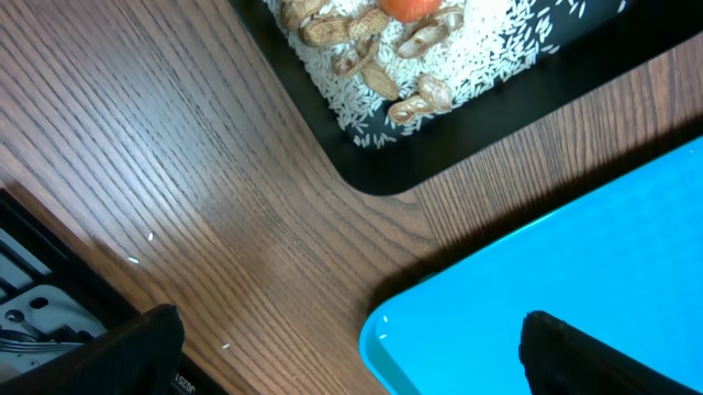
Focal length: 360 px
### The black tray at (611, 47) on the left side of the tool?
no

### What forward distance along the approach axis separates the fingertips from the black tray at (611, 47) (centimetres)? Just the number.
11

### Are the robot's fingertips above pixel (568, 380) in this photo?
yes

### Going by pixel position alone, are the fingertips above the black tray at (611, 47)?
no

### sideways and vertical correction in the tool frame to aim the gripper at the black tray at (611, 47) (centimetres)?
right 12 / up 6

